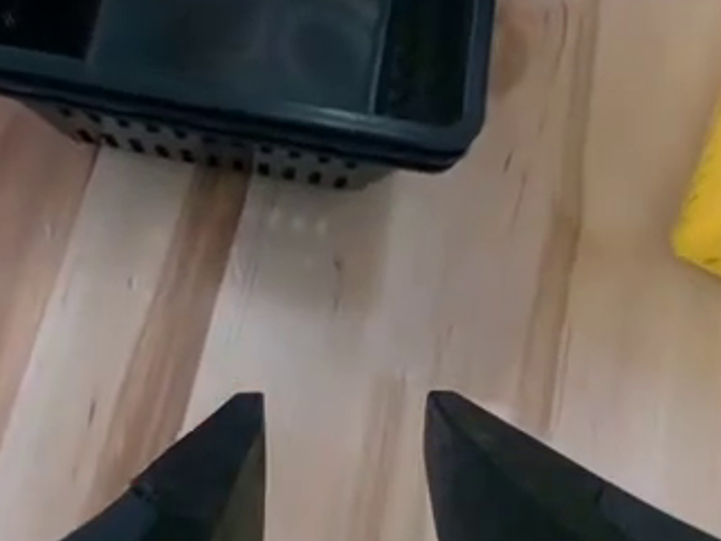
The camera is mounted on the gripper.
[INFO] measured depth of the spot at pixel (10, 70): 5.7 in
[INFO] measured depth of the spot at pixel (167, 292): 8.0 in
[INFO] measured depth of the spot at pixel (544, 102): 9.5 in
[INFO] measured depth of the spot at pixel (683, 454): 8.6 in
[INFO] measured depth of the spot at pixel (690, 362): 8.9 in
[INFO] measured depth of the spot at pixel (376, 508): 7.8 in
